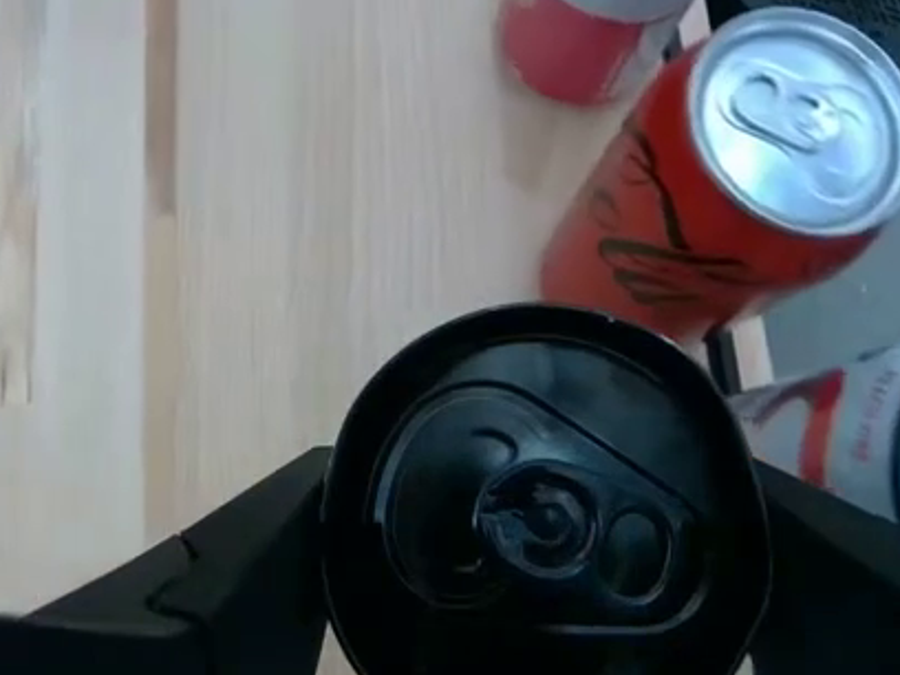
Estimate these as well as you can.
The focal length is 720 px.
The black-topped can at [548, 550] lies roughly 2 cm from the fingertips.
